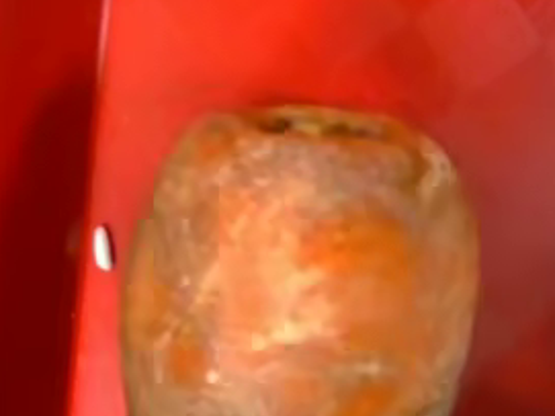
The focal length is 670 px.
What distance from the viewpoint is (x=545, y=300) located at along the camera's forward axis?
10.0 centimetres

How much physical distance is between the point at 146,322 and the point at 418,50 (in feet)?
0.165

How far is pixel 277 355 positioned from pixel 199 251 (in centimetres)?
1.2

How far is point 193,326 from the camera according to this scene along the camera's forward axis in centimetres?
6.4

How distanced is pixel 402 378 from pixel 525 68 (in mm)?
49

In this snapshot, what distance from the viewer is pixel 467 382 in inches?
4.02

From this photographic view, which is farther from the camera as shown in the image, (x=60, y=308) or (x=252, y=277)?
(x=60, y=308)

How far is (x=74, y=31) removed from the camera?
81mm

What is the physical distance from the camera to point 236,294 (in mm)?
62

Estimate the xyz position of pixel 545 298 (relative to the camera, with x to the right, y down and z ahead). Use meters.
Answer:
(0.040, 0.014, 0.100)

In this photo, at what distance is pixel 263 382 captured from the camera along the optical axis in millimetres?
62

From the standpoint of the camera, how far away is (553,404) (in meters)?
0.104

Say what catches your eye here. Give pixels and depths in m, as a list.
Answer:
- orange carrot (295, 328): 0.061 m

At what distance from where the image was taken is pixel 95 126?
8.8 centimetres

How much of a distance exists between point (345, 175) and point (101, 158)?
0.132 feet

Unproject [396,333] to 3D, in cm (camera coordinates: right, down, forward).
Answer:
(1.1, 1.2, 6.3)

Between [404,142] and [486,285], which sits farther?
[486,285]
